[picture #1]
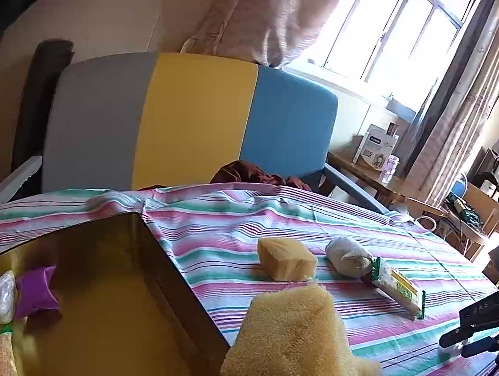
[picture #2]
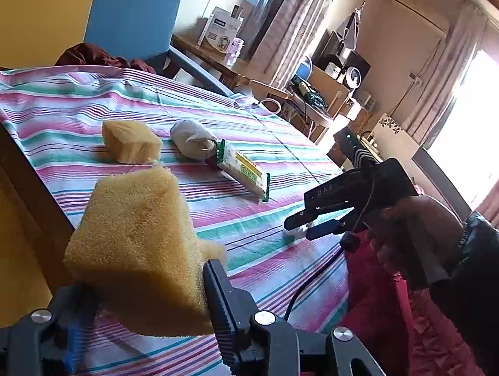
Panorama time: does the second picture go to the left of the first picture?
No
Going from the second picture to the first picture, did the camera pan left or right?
Left
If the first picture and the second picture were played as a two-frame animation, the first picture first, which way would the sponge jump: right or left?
Left
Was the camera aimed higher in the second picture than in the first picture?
No
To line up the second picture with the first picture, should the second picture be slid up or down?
Down
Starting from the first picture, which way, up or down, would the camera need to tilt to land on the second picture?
Down
